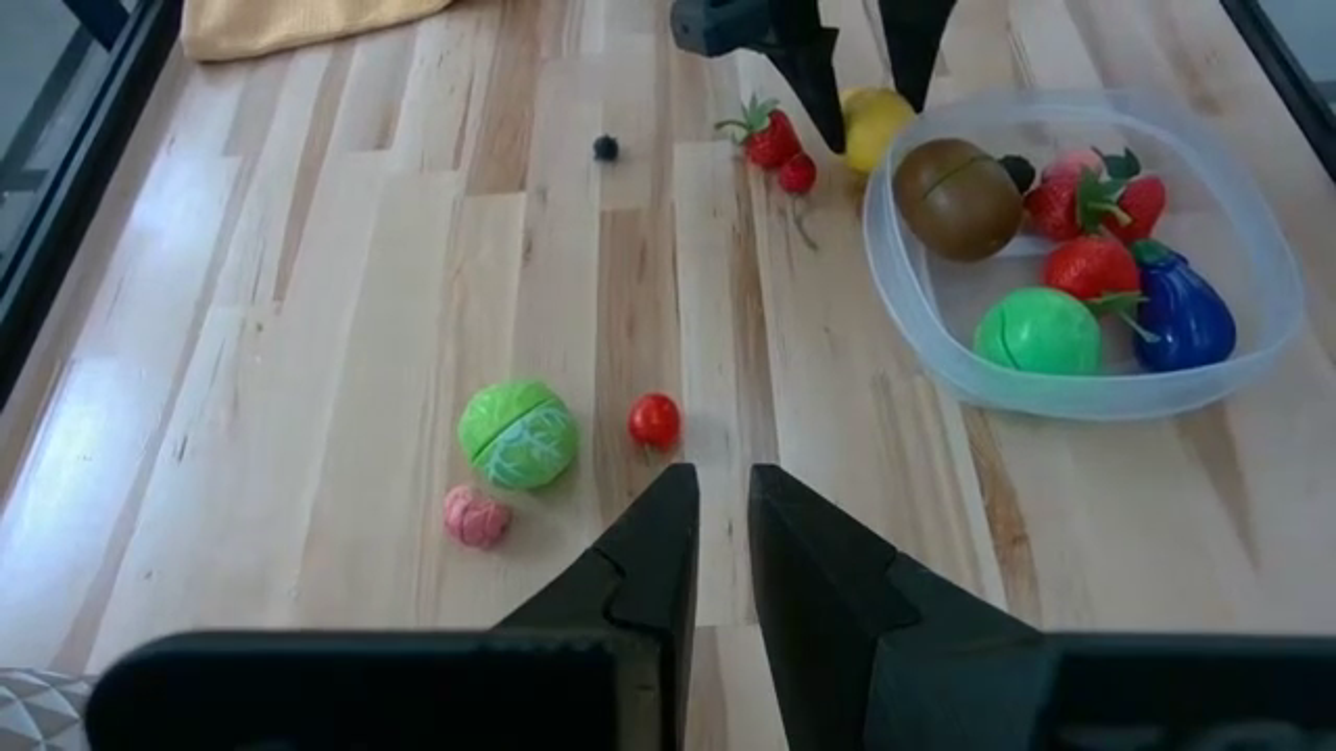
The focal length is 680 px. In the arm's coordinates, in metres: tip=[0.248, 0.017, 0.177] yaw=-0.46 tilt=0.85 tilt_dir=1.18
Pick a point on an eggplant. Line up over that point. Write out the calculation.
Eggplant: at (1190, 336)
Where the gripper would land: (737, 649)
Gap right in the image ≈ 0.201 m
Gap up in the image ≈ 0.122 m
Image right, in the arm's axes = (cos(yaw), sin(yaw)) = (cos(-0.46), sin(-0.46)) = (0.896, -0.444)
Image up, in the arm's axes = (-sin(yaw), cos(yaw)) = (0.444, 0.896)
Move = gap right × image right + gap up × image up = 0.201 × (0.896, -0.444) + 0.122 × (0.444, 0.896) = (0.234, 0.020) m
Goal = tip + move = (0.248, 0.017) + (0.234, 0.020) = (0.482, 0.037) m
Distance to move = √(0.234² + 0.020²) = 0.235 m
Lined up already (within 0.02 m)? 0.235 ≥ 0.02, so no
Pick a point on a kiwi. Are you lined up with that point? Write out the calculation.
Kiwi: at (957, 197)
Where the gripper would land: (737, 649)
Gap right in the image ≈ 0.109 m
Gap up in the image ≈ 0.191 m
Image right, in the arm's axes = (cos(yaw), sin(yaw)) = (cos(-0.46), sin(-0.46)) = (0.896, -0.444)
Image up, in the arm's axes = (-sin(yaw), cos(yaw)) = (0.444, 0.896)
Move = gap right × image right + gap up × image up = 0.109 × (0.896, -0.444) + 0.191 × (0.444, 0.896) = (0.182, 0.123) m
Goal = tip + move = (0.248, 0.017) + (0.182, 0.123) = (0.430, 0.140) m
Distance to move = √(0.182² + 0.123²) = 0.220 m
Lined up (within 0.02 m)? 0.220 ≥ 0.02, so no
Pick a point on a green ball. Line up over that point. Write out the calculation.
Green ball: at (516, 424)
Where the gripper would land: (737, 649)
Gap right in the image ≈ -0.088 m
Gap up in the image ≈ 0.084 m
Image right, in the arm's axes = (cos(yaw), sin(yaw)) = (cos(-0.46), sin(-0.46)) = (0.896, -0.444)
Image up, in the arm's axes = (-sin(yaw), cos(yaw)) = (0.444, 0.896)
Move = gap right × image right + gap up × image up = -0.088 × (0.896, -0.444) + 0.084 × (0.444, 0.896) = (-0.042, 0.114) m
Goal = tip + move = (0.248, 0.017) + (-0.042, 0.114) = (0.206, 0.131) m
Distance to move = √((-0.042)² + 0.114²) = 0.121 m
Lined up already (within 0.02 m)? 0.121 ≥ 0.02, so no
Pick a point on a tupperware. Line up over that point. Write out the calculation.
Tupperware: at (1036, 124)
Where the gripper would land: (737, 649)
Gap right in the image ≈ 0.182 m
Gap up in the image ≈ 0.279 m
Image right, in the arm's axes = (cos(yaw), sin(yaw)) = (cos(-0.46), sin(-0.46)) = (0.896, -0.444)
Image up, in the arm's axes = (-sin(yaw), cos(yaw)) = (0.444, 0.896)
Move = gap right × image right + gap up × image up = 0.182 × (0.896, -0.444) + 0.279 × (0.444, 0.896) = (0.287, 0.169) m
Goal = tip + move = (0.248, 0.017) + (0.287, 0.169) = (0.535, 0.186) m
Distance to move = √(0.287² + 0.169²) = 0.333 m
Lined up already (within 0.02 m)? 0.333 ≥ 0.02, so no
